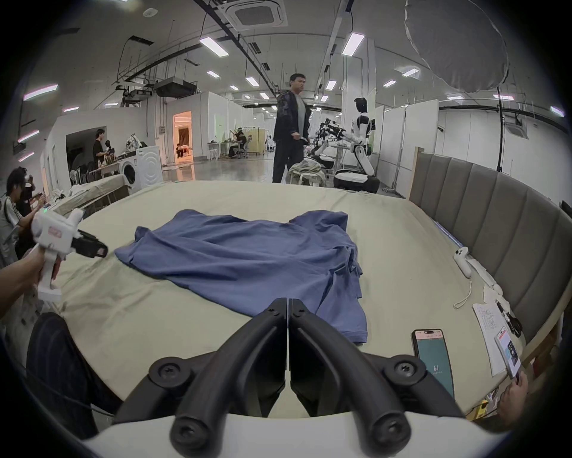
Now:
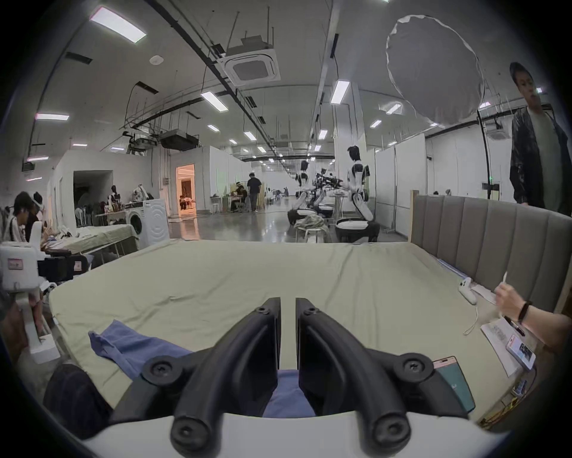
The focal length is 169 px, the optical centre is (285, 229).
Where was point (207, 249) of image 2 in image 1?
[195, 188]
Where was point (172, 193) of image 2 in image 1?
[168, 142]
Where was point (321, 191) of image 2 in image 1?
[323, 141]
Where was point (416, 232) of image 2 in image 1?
[416, 190]
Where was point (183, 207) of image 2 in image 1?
[180, 154]
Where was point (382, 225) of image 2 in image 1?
[382, 182]
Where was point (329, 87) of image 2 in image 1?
[342, 39]
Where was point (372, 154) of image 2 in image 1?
[381, 111]
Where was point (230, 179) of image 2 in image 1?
[230, 125]
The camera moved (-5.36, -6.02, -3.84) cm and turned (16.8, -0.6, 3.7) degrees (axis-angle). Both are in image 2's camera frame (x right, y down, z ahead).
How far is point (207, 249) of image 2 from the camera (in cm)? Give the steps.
Same point in image 1: (195, 188)
Lens distortion: too large to triangulate
Depth by eye: about 100.5 cm
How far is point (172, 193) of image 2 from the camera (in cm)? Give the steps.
Same point in image 1: (168, 142)
Lens distortion: too large to triangulate
Depth by eye: about 684.1 cm
